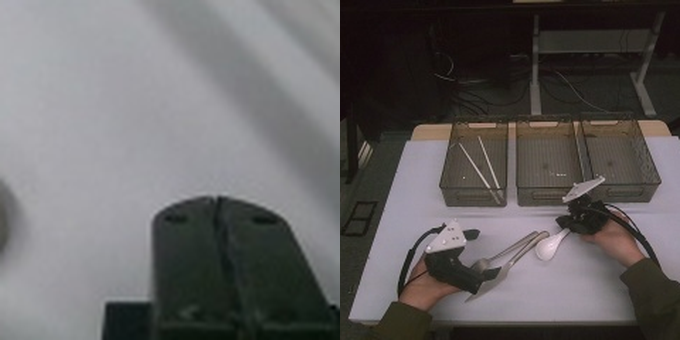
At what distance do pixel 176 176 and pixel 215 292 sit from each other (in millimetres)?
50

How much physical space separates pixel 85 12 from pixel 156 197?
38mm

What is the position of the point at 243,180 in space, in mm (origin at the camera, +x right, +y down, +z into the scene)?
(12, 2, 125)

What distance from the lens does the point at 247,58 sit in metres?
0.14

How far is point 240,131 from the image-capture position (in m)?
0.13

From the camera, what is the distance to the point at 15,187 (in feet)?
0.41

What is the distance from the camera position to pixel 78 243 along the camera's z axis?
4.76 inches

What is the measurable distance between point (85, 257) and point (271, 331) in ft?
0.18

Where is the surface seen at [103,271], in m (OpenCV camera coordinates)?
(-0.011, 0.016, 0.119)

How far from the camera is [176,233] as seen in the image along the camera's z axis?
89 millimetres

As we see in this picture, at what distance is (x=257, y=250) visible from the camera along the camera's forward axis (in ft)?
0.28

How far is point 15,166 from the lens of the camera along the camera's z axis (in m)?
0.13

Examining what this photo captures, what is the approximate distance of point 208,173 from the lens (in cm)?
12.6

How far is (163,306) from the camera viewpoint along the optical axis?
0.07 meters

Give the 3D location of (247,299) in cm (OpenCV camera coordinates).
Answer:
(0.8, 1.3, 7.6)

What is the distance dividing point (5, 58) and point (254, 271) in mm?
73
